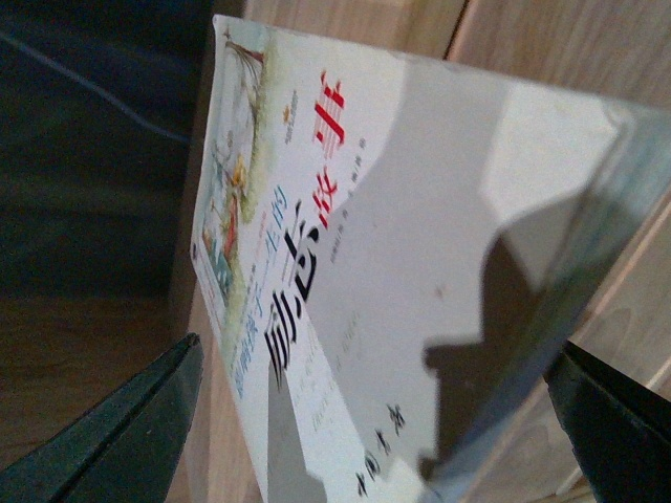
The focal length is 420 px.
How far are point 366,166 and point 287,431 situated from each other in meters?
0.078

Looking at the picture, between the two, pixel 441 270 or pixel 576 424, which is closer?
pixel 441 270

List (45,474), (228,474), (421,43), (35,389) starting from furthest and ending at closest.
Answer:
(35,389)
(228,474)
(421,43)
(45,474)

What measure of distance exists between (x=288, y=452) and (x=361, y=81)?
0.099 metres

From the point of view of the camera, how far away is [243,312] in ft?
0.520

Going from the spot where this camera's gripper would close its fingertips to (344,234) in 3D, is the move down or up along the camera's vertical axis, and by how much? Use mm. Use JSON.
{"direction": "up", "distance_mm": 28}

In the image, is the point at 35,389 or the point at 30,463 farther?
the point at 35,389

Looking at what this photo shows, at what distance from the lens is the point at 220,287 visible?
0.619 feet

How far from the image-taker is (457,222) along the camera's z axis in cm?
6.6

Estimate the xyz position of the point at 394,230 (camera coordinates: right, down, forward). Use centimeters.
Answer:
(1.1, -0.5, 7.9)

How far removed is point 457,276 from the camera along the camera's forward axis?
6.6cm

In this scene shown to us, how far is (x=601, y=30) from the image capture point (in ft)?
0.395

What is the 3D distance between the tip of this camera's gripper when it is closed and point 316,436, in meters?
0.026

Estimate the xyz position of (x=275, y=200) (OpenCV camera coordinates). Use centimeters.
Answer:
(-1.9, -1.8, 13.3)

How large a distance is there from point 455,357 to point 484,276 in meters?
0.014

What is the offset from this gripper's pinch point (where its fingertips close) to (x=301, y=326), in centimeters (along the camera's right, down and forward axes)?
(-1.7, -0.3, 1.4)

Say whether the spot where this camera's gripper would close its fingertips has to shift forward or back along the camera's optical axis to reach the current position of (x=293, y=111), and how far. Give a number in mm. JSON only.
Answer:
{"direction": "forward", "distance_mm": 22}

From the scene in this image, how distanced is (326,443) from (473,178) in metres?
0.071

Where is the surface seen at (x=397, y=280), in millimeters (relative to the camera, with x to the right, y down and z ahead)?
(12, 4, 78)

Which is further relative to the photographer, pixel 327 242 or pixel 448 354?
pixel 327 242

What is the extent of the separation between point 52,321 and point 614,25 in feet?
1.484

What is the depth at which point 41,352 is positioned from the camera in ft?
1.148

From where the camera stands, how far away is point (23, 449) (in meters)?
0.278

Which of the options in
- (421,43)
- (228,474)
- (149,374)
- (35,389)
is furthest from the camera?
(35,389)

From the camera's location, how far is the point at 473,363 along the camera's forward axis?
6.3 cm

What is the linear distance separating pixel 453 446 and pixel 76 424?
63 mm

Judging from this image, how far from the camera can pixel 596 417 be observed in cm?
8.4
